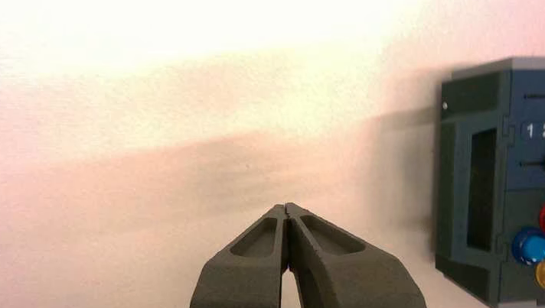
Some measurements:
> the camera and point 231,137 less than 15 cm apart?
no
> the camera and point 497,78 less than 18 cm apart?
no
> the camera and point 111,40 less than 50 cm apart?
yes
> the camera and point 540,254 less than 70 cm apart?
yes
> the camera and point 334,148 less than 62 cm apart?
yes
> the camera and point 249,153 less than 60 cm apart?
yes
